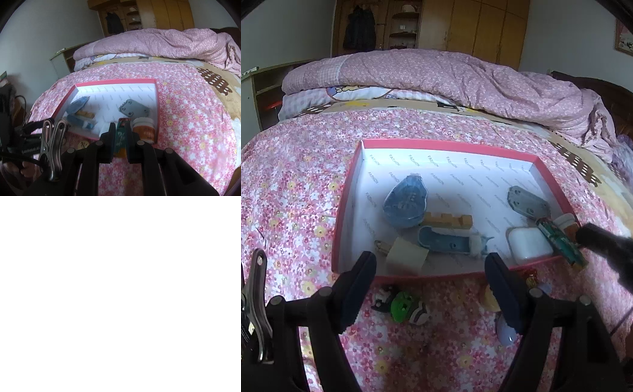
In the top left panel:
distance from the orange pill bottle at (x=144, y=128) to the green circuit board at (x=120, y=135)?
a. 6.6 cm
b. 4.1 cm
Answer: b
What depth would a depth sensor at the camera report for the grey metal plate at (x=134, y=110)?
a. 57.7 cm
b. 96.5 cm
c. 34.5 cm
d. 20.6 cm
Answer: d
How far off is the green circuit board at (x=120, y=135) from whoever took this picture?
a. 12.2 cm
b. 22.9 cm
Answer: a
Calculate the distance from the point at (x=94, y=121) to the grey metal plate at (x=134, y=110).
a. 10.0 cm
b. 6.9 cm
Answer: a
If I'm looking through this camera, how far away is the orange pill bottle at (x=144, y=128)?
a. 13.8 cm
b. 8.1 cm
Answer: a
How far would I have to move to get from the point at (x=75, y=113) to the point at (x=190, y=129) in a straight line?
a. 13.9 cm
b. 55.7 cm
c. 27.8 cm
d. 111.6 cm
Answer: c
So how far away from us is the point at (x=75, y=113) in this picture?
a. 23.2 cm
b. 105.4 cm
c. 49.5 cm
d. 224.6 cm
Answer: a
